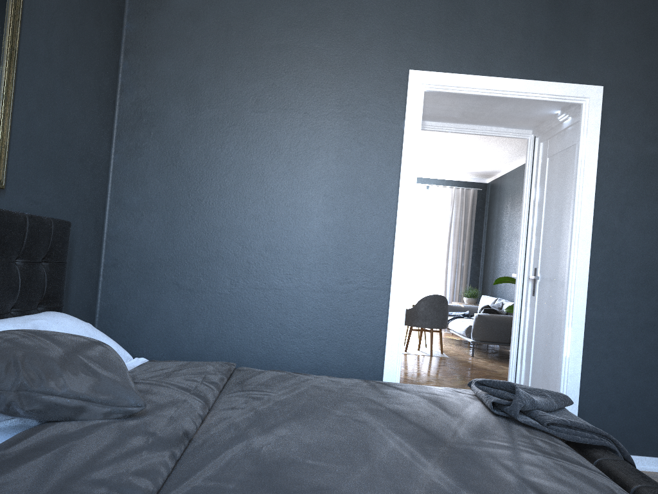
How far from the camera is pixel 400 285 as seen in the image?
135 inches

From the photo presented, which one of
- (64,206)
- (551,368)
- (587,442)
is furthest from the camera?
(551,368)

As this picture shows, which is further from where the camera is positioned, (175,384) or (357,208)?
(357,208)

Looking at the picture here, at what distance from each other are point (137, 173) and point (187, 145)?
354 millimetres

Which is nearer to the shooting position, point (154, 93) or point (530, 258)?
point (154, 93)

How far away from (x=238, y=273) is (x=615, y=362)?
2.34m

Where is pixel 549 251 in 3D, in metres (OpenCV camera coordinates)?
(1.56, -0.03, 4.03)

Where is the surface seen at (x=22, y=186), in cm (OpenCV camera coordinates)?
(-136, -31, 253)

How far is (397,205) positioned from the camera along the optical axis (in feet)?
11.4

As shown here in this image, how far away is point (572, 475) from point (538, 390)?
28.6 inches

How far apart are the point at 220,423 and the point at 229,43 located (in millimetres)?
2621

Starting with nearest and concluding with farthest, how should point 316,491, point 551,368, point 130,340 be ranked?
point 316,491, point 130,340, point 551,368

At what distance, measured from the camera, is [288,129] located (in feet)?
11.4

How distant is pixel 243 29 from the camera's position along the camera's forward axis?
348cm

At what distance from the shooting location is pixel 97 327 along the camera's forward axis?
3452 mm

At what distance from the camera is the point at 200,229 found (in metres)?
3.46

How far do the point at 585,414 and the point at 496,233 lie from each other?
7.10 metres

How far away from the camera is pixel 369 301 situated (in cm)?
345

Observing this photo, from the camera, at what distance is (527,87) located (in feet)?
11.3

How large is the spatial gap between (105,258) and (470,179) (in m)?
8.83

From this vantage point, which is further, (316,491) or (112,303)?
(112,303)

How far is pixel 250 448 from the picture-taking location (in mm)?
1325

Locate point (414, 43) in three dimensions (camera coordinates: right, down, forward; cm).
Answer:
(52, -130, 348)
